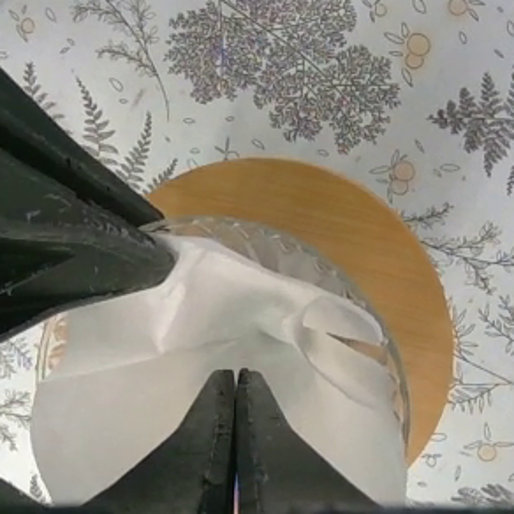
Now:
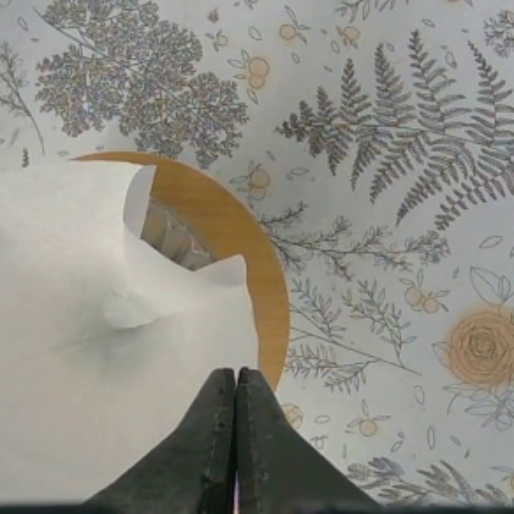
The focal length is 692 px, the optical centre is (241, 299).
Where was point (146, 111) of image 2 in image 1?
[286, 83]
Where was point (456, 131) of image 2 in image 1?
out of view
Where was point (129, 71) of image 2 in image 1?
[271, 36]
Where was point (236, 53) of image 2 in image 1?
[395, 26]
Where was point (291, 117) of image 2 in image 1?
[448, 105]
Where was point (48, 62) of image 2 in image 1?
[182, 18]
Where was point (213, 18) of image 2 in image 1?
out of view
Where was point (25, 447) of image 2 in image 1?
out of view
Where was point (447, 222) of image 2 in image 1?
out of view
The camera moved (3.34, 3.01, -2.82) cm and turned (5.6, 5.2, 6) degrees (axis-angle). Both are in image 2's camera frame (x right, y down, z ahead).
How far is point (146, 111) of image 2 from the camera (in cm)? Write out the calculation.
Same point in image 1: (286, 83)
Lens distortion: small
Corrected for the turn = (286, 83) rotated by (-5.6, -5.2, -6) degrees = (204, 155)
Shift in x = 204 - 146 = 58 px
Pixels from centre = 204 - 241 = -37 px
Depth = (focal length × move right - pixels from centre × move ahead) / shift = (692 × 3.34 - (-37) × (-2.82)) / 58 = (2311.28 - 104.34) / 58 = 2206.94 / 58 = 38.1 cm
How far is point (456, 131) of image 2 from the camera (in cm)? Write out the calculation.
Same point in image 1: out of view, so can't triangulate
Depth by eye ≈ 36.6 cm
